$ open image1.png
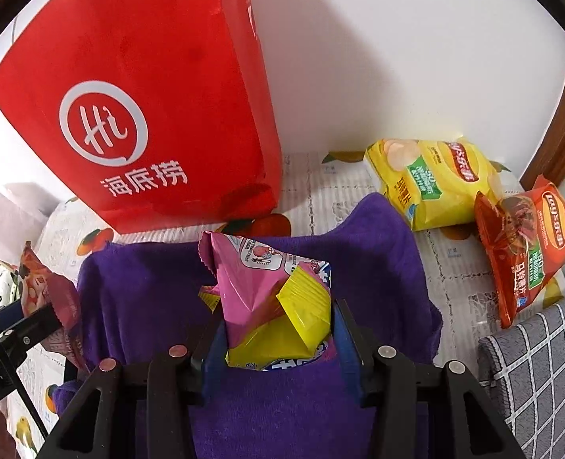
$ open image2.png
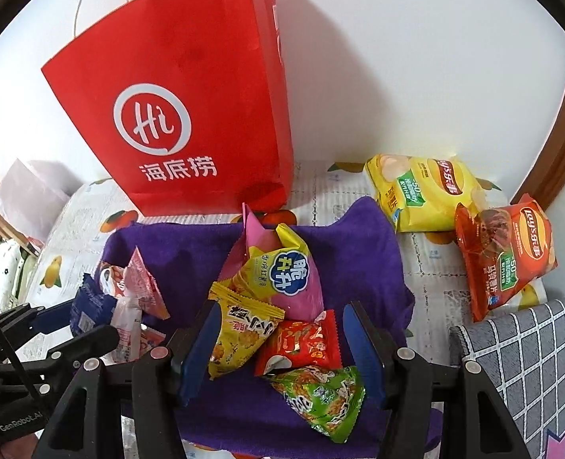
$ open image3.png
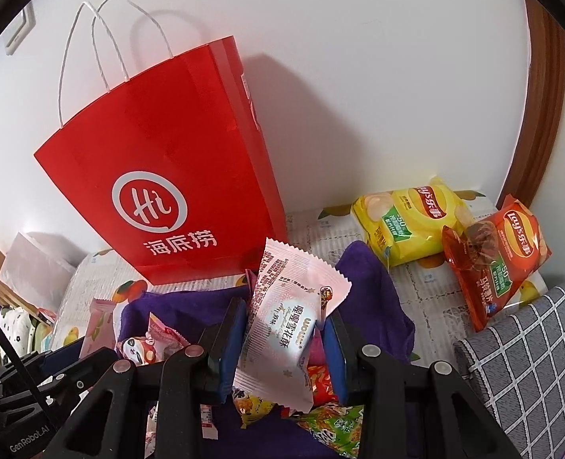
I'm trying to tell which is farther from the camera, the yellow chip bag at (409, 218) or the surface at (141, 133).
The yellow chip bag at (409, 218) is farther.
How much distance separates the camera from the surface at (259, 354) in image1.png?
Looks like 9.3 centimeters.
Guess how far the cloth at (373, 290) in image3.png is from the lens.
Depth: 23.9 centimeters.
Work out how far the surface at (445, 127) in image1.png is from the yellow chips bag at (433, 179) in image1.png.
Approximately 13.9 centimeters.
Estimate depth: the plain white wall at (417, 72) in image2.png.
Roughly 22.3 centimeters.
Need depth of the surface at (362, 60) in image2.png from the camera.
It's 22.8 centimeters away.
